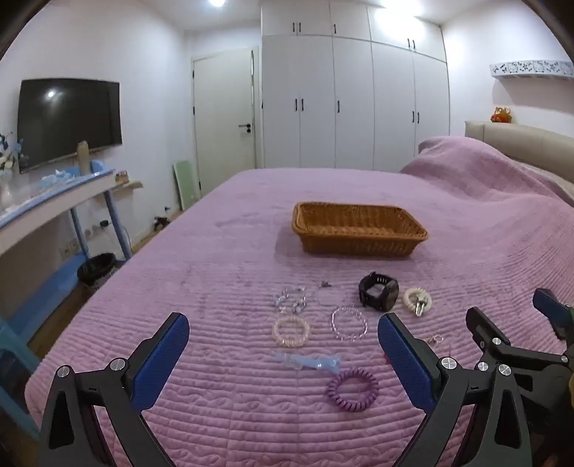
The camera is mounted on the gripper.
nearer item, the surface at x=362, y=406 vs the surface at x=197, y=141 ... surface at x=362, y=406
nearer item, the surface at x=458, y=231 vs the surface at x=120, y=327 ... surface at x=120, y=327
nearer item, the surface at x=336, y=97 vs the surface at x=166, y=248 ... surface at x=166, y=248
